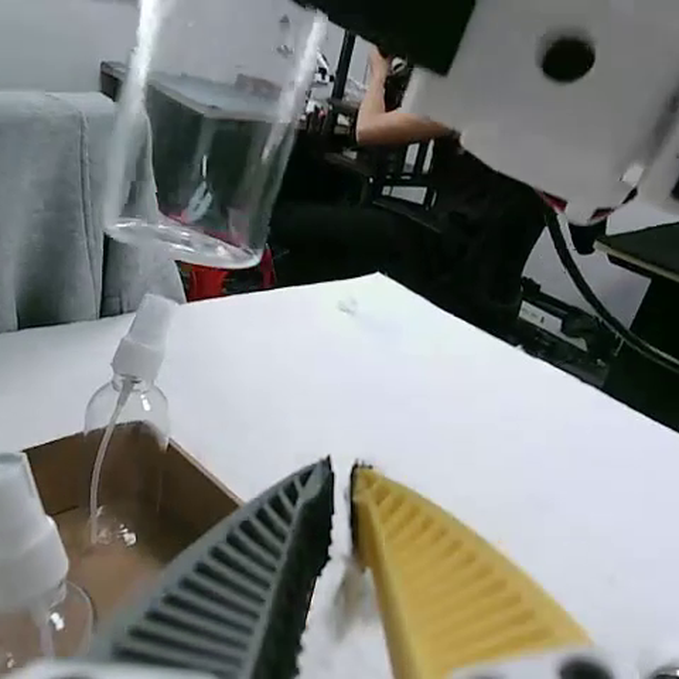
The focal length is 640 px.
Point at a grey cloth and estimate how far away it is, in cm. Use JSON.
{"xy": [24, 258], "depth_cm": 47.1}
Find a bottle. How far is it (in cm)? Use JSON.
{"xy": [125, 427], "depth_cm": 32.4}
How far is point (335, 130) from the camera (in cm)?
196.1
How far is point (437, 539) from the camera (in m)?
0.10
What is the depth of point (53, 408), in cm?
43.3
